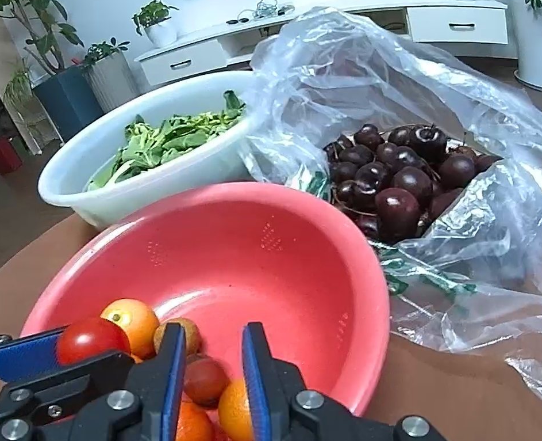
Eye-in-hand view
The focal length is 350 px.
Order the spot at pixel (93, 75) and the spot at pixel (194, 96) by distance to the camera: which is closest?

spot at pixel (194, 96)

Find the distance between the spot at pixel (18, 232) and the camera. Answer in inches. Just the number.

60.1

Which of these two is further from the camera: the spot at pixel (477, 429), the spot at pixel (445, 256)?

spot at pixel (445, 256)

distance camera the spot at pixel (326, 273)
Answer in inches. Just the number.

6.9

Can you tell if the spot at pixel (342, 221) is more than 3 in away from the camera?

Yes

